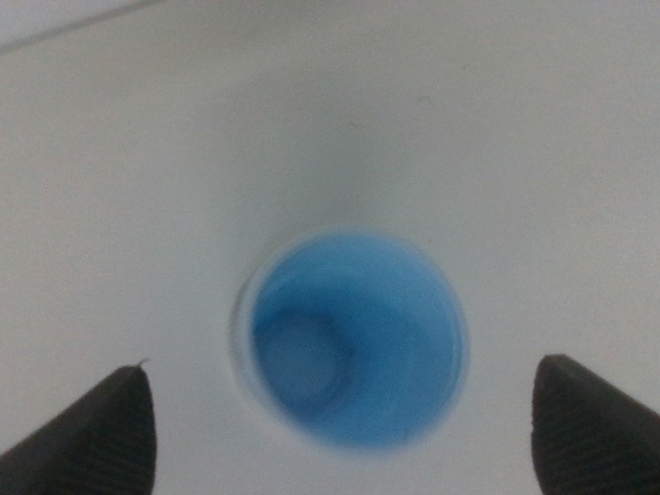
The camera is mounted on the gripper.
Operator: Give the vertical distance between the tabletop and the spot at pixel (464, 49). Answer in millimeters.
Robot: ~0 mm
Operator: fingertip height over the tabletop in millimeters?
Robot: ~146 mm
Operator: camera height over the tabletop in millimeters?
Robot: ~264 mm
